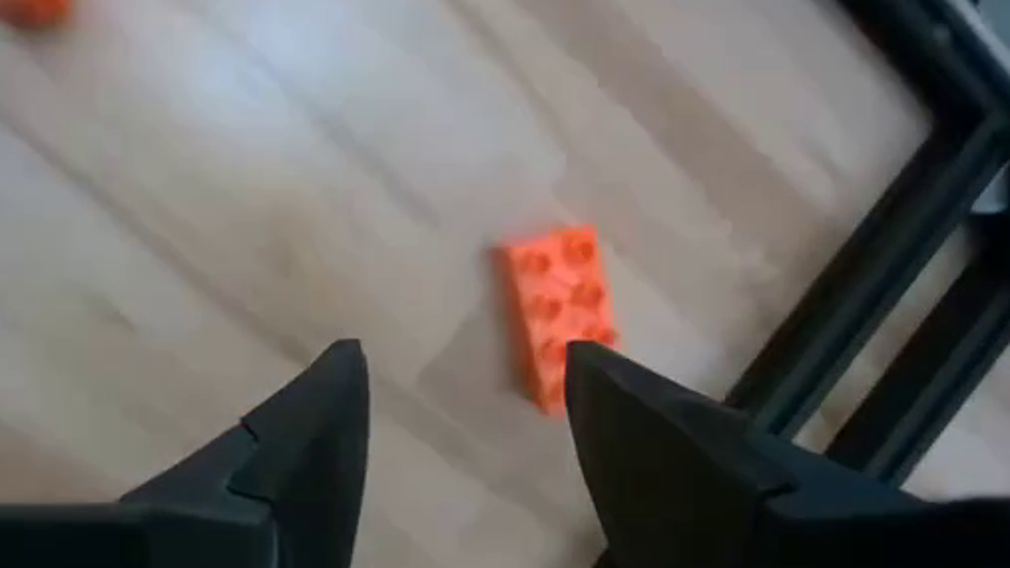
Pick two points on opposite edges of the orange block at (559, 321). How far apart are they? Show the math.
Actual span ~ 3.4 cm
Edge pixels: (518, 331), (609, 311)
Span in the image = sqrt((609 - 518)**2 + (331 - 311)**2) = 93 px
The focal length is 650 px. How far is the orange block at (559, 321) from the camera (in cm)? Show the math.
Distance from the camera = focal length * actual span / span in the image = 650 * 3.4 / 93 = 23.8 cm
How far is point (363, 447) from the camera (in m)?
0.100
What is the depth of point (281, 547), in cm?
6.3
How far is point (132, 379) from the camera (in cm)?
21.9
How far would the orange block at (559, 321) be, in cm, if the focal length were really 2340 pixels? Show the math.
Distance from the camera = focal length * actual span / span in the image = 2340 * 3.4 / 93 = 85.5 cm
